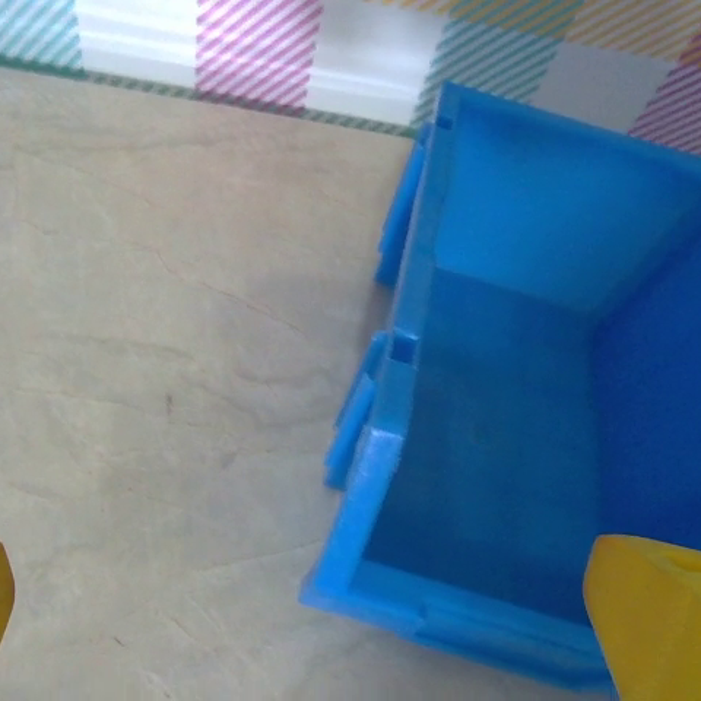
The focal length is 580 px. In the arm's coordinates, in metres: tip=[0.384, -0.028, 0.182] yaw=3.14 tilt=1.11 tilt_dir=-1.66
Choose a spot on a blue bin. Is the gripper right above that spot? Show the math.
Blue bin: at (558, 390)
Where the gripper would land: (223, 690)
Gap right in the picture ≈ 0.180 m
Gap up in the picture ≈ 0.149 m
Picture right, in the arm's axes = (cos(yaw), sin(yaw)) = (cos(3.14), sin(3.14)) = (-1.000, 0.002)
Picture up, in the arm's axes = (-sin(yaw), cos(yaw)) = (-0.002, -1.000)
Move = gap right × picture right + gap up × picture up = 0.180 × (-1.000, 0.002) + 0.149 × (-0.002, -1.000) = (-0.180, -0.149) m
Target = tip + move = (0.384, -0.028) + (-0.180, -0.149) = (0.204, -0.177) m
Length of the move = √((-0.180)² + (-0.149)²) = 0.234 m
Lined up (within 0.02 m)? 0.234 ≥ 0.02, so no
